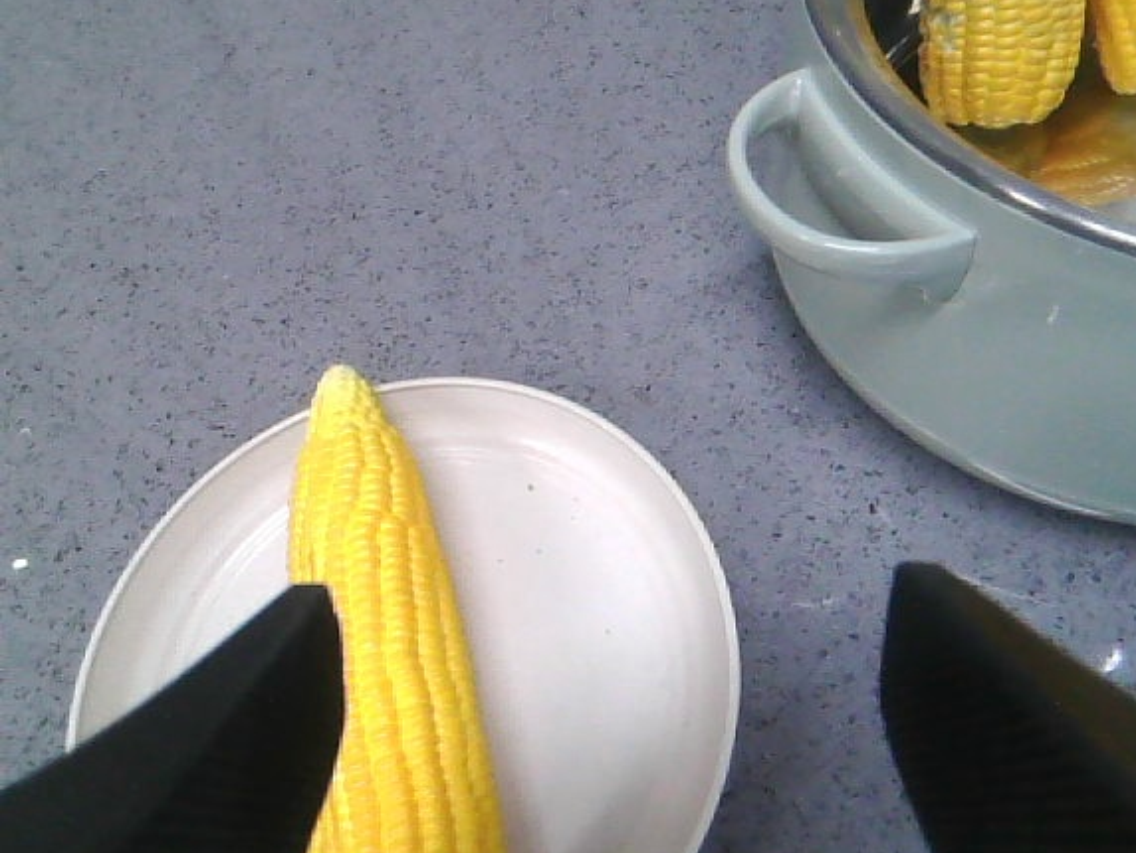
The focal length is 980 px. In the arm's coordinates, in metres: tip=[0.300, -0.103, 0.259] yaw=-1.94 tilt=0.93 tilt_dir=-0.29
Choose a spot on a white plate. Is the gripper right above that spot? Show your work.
White plate: at (587, 572)
Going straight down, the gripper lands at: (668, 824)
Error right in the picture ≈ -0.024 m
Error up in the picture ≈ 0.075 m
Picture right, in the arm's axes = (cos(yaw), sin(yaw)) = (cos(-1.94), sin(-1.94)) = (-0.361, -0.933)
Picture up, in the arm's axes = (-sin(yaw), cos(yaw)) = (0.933, -0.361)
Move = error right × picture right + error up × picture up = -0.024 × (-0.361, -0.933) + 0.075 × (0.933, -0.361) = (0.079, -0.005) m
Target = tip + move = (0.300, -0.103) + (0.079, -0.005) = (0.379, -0.108) m
Distance to move = √(0.079² + (-0.005)²) = 0.079 m
Lined up (within 0.02 m)? 0.079 ≥ 0.02, so no
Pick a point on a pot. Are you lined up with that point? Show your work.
Pot: at (1063, 348)
Going straight down, the gripper lands at: (668, 824)
Error right in the picture ≈ 0.103 m
Error up in the picture ≈ 0.098 m
Picture right, in the arm's axes = (cos(yaw), sin(yaw)) = (cos(-1.94), sin(-1.94)) = (-0.361, -0.933)
Picture up, in the arm's axes = (-sin(yaw), cos(yaw)) = (0.933, -0.361)
Move = error right × picture right + error up × picture up = 0.103 × (-0.361, -0.933) + 0.098 × (0.933, -0.361) = (0.054, -0.131) m
Target = tip + move = (0.300, -0.103) + (0.054, -0.131) = (0.354, -0.234) m
Distance to move = √(0.054² + (-0.131)²) = 0.142 m
Lined up (within 0.02 m)? 0.142 ≥ 0.02, so no
